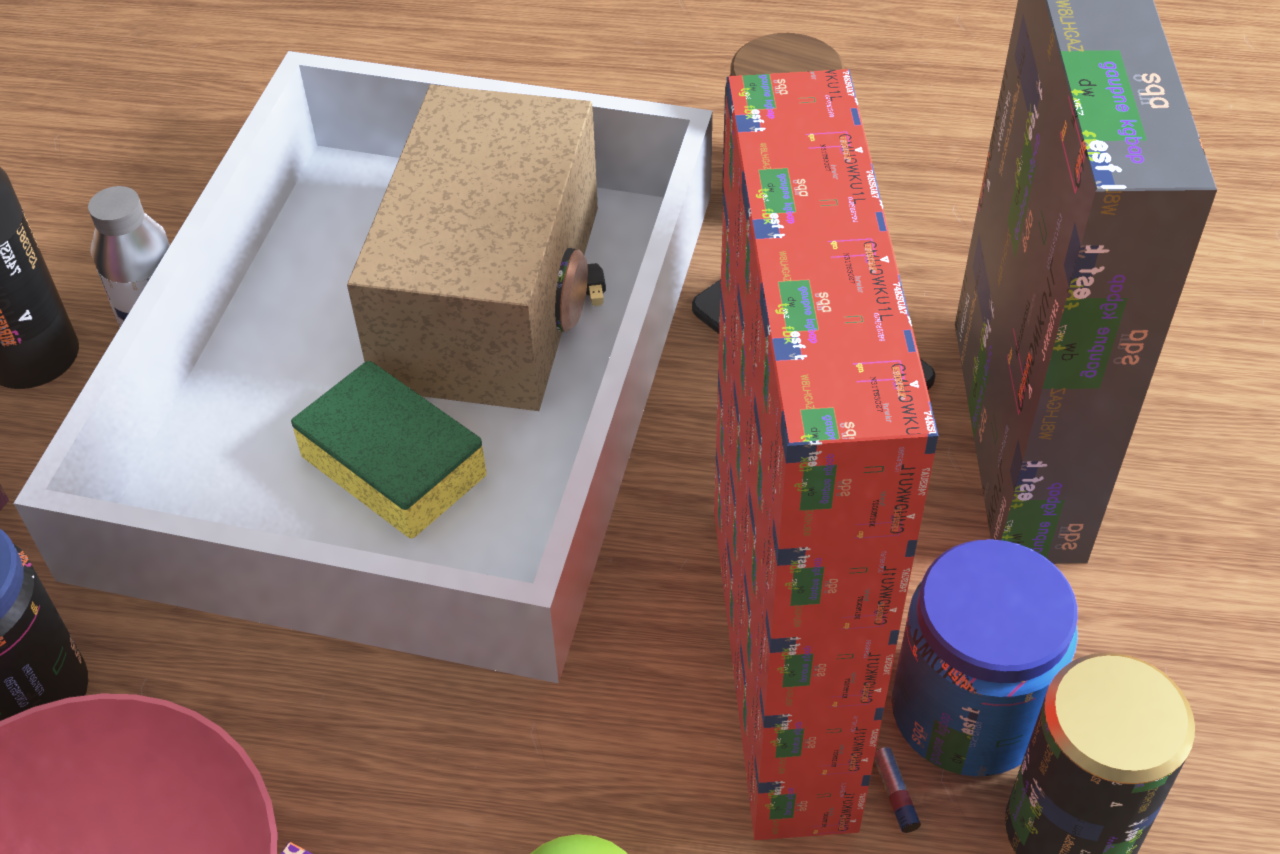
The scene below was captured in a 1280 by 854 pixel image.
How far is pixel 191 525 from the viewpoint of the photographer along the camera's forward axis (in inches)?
33.31

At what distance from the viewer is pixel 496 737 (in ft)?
2.78

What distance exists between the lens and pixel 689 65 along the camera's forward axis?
47.42 inches

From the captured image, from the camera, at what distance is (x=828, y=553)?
613 mm

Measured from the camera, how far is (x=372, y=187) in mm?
1120

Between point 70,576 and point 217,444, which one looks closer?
point 70,576

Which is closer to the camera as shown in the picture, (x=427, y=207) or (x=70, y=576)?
(x=70, y=576)

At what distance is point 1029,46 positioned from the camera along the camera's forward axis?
0.81 m

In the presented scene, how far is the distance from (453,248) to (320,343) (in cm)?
13.7

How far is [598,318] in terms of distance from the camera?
1035 mm

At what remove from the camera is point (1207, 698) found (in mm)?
853

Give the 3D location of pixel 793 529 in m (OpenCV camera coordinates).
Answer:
(0.058, 0.039, 0.599)

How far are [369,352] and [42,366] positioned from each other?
213mm

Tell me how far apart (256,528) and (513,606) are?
0.20 metres

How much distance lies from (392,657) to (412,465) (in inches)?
4.39

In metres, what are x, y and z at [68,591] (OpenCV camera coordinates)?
(-0.327, 0.094, 0.911)

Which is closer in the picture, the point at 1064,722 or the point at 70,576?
the point at 1064,722
